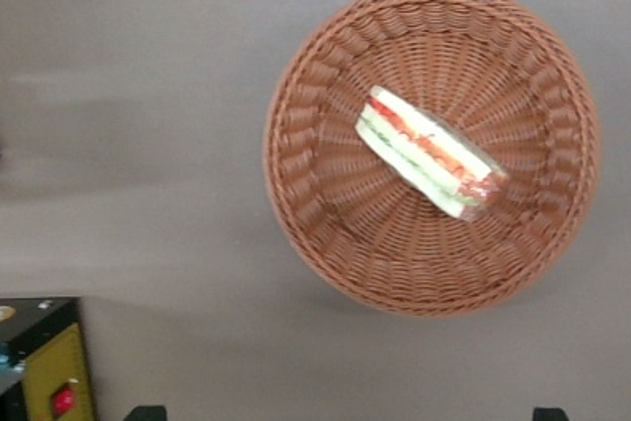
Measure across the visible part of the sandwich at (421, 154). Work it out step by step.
Real size ≈ 5.4 cm
Opposite edges: (403, 180), (443, 126)
Apparent size = √((443 - 403)² + (180 - 126)²) = 67 px
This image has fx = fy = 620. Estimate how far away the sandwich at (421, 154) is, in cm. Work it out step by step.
Distance = focal length · real size / apparent size = 620 · 5.4 / 67 = 50.0 cm
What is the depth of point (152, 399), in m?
0.657
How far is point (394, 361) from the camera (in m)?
0.644
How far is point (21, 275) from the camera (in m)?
0.628
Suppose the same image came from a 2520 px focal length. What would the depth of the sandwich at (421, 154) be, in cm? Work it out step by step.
Distance = focal length · real size / apparent size = 2520 · 5.4 / 67 = 203.1 cm
